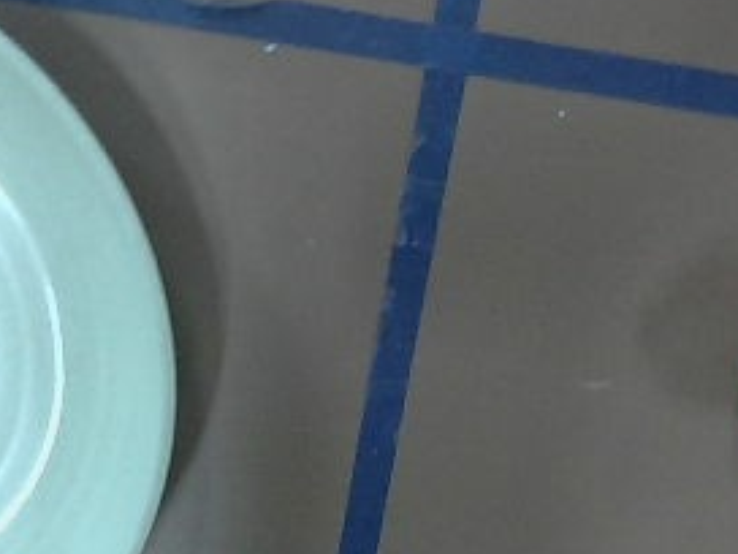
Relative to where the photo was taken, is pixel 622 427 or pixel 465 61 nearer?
pixel 465 61

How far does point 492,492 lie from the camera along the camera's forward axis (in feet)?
1.024

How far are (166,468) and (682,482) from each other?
12.7 centimetres

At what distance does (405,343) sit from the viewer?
0.993 ft

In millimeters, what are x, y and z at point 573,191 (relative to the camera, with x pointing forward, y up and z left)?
(295, 20, -48)

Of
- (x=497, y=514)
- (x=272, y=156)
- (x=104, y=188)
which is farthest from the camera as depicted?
(x=497, y=514)

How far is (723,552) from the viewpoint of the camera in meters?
0.318

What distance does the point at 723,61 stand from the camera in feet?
0.948

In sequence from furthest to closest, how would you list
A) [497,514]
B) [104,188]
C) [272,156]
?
[497,514] → [272,156] → [104,188]

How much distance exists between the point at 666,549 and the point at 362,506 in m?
0.078

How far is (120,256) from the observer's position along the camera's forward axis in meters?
0.279

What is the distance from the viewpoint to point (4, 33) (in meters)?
0.284

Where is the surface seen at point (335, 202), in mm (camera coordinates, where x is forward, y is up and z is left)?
(294, 17, 8)

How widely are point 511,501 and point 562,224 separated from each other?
7.1cm

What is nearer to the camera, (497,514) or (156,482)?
(156,482)

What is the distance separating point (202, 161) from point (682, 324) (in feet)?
0.393

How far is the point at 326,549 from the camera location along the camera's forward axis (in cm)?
31.5

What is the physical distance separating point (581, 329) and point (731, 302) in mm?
36

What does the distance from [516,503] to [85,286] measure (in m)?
0.117

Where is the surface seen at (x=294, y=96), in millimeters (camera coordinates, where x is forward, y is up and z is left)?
(289, 40, 17)

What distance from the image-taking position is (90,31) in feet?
0.934

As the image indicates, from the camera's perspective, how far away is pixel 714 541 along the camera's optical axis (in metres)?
0.317

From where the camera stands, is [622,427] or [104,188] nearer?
[104,188]
